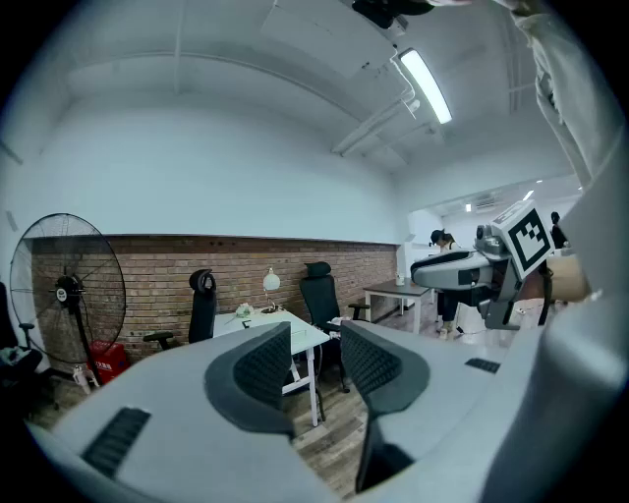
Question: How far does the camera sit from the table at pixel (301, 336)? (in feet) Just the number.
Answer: 2.3

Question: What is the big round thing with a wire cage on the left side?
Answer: It is a large standing fan.

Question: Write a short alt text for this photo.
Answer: A fisheye view from a gripper of an office-like room with desks, black chairs, a large fan and a part-brick wall.

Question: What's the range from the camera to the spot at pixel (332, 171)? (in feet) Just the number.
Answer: 6.0

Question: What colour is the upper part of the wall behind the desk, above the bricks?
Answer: White

